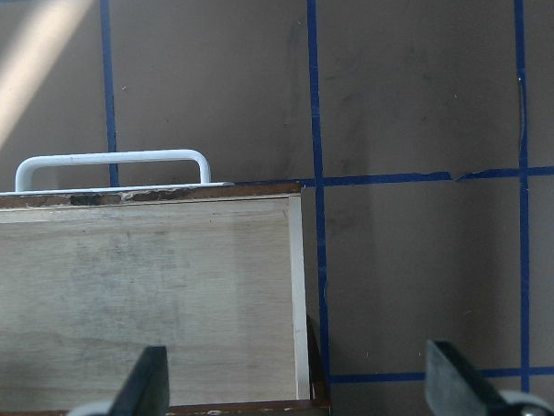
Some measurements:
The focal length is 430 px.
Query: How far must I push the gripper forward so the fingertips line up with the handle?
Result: Projected onto the approach axis, the distance from the fingertips to the handle comes to 206 mm.
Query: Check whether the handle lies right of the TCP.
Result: nope
